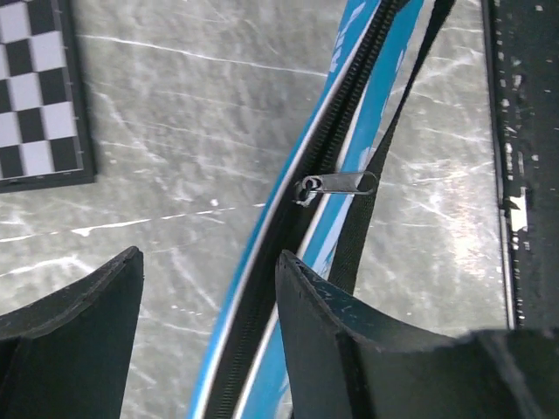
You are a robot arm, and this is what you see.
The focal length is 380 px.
Tool tip moves 60cm along its heading. Still short of the chessboard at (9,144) afterwards?
nope

Along the gripper's forward direction, how far do the fingertips have left to the zip at (292,217)? Answer in cm. No need to be exact.
1

What lateral correction lines the TCP up with the zip at (292,217)? Answer in cm. No need to be exact. Count right as positive.
+3

Looking at the image, does the chessboard sit to the right of the end effector?
nope

